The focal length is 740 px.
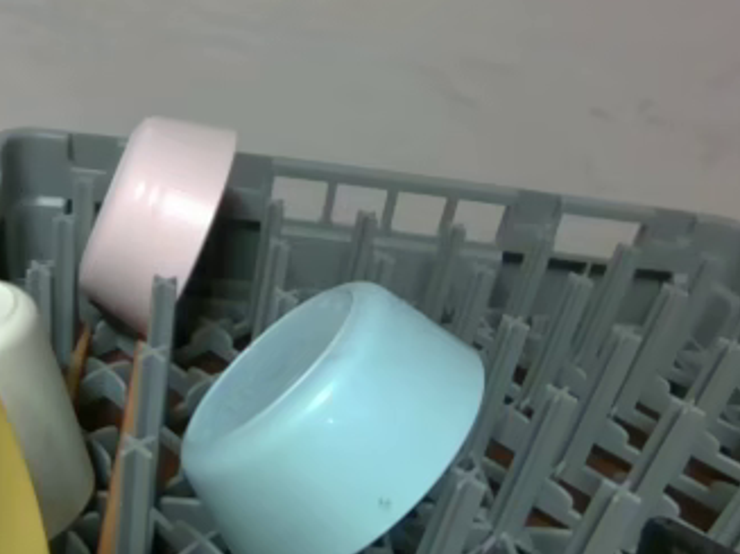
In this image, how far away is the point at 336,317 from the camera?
257 millimetres

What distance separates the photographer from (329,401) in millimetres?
225

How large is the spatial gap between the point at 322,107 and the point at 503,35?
0.145 metres

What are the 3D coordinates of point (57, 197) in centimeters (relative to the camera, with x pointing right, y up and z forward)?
(-19.4, 5.0, 43.6)

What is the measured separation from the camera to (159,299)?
1.005ft

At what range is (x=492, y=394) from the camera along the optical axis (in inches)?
14.43

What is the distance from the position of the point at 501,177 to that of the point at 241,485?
0.458 meters

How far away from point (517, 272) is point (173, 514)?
0.304 metres

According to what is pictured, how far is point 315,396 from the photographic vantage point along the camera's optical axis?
0.741ft

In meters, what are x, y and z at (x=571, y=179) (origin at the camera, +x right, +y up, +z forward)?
(0.163, 0.079, 0.647)

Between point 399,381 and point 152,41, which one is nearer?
point 399,381

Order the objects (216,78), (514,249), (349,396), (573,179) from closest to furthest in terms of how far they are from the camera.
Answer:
(349,396) → (514,249) → (216,78) → (573,179)

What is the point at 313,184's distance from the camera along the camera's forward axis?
1.619 ft

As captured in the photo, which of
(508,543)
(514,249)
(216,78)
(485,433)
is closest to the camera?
(508,543)

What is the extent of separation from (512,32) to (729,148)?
0.691 ft

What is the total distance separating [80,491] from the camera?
26.8cm

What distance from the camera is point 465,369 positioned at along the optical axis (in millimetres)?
254

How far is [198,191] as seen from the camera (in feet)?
1.099

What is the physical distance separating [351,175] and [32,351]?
26.4 centimetres

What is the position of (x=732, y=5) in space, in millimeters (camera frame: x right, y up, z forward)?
(264, 200, 603)

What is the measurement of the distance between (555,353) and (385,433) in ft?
0.815

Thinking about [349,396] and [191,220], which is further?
[191,220]

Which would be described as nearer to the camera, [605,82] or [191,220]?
[191,220]
